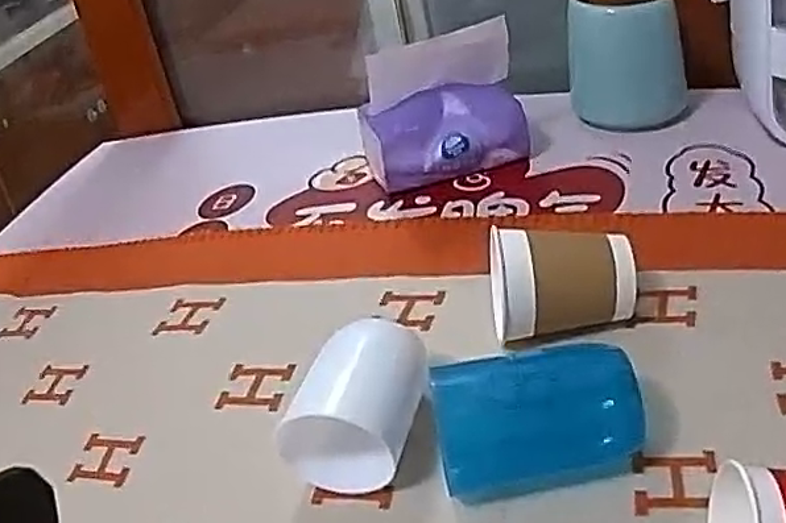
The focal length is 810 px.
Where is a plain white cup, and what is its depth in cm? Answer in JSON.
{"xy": [343, 428], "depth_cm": 39.8}
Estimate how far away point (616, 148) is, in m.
0.686
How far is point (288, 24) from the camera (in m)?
0.855
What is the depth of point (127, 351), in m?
0.572
